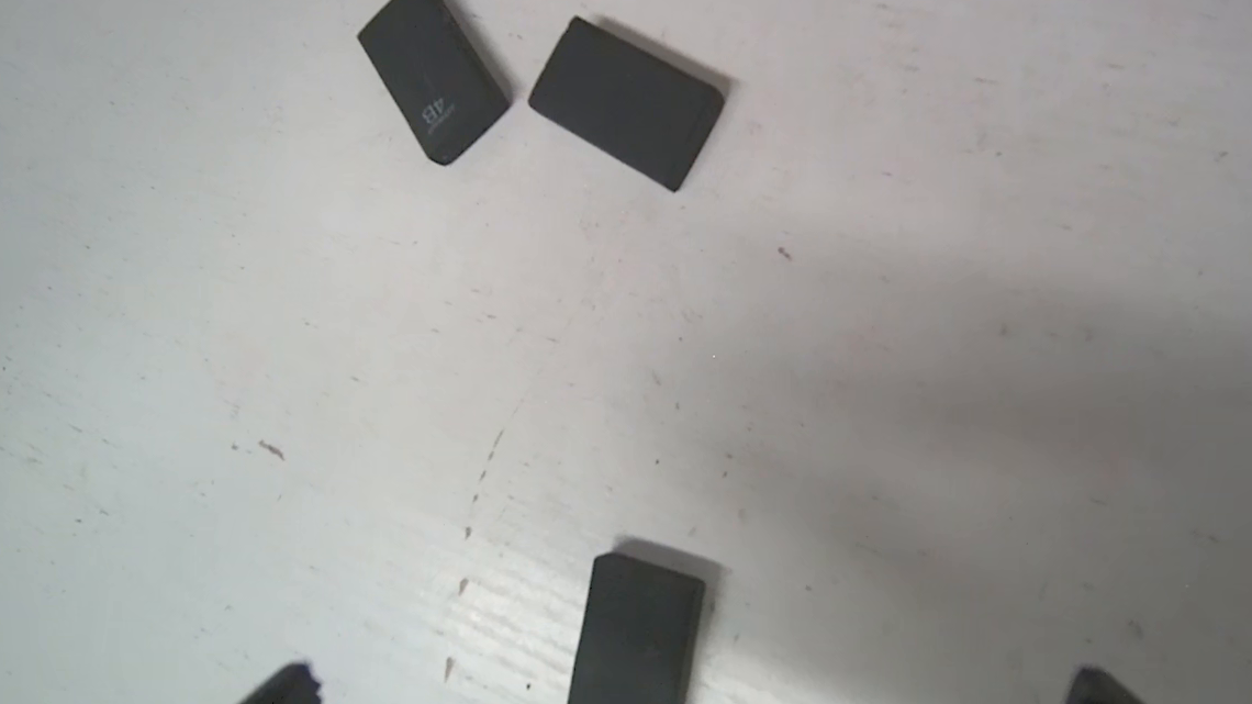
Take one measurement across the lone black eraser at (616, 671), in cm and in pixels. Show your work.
Actual span: about 2.6 cm
Edge pixels: (575, 662), (690, 687)
Span in the image = sqrt((690 - 575)^2 + (687 - 662)^2) = 118 px
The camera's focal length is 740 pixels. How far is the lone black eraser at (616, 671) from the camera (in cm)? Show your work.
Distance = focal length * actual span / span in the image = 740 * 2.6 / 118 = 16.3 cm
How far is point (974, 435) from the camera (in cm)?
15.6
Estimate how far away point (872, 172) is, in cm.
17.0
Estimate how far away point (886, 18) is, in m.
0.174
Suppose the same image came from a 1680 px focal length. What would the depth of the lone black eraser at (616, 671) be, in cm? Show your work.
Distance = focal length * actual span / span in the image = 1680 * 2.6 / 118 = 37.0 cm
